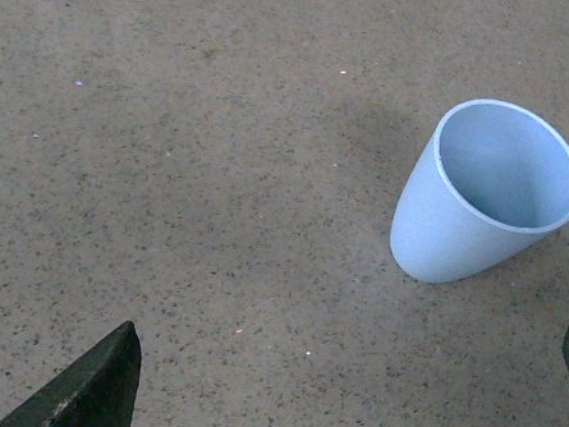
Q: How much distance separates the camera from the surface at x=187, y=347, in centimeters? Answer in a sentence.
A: The surface at x=187, y=347 has a depth from the camera of 28.5 centimeters.
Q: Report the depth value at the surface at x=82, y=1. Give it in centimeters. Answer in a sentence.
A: The surface at x=82, y=1 has a depth from the camera of 39.6 centimeters.
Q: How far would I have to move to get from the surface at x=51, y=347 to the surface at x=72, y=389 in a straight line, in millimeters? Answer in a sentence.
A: distance from the surface at x=51, y=347 to the surface at x=72, y=389 is roughly 221 millimeters
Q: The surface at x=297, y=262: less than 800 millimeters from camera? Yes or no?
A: Yes
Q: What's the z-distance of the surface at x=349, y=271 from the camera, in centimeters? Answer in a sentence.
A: The surface at x=349, y=271 is at a depth of 32.3 centimeters.
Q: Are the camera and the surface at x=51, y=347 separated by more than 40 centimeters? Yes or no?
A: No
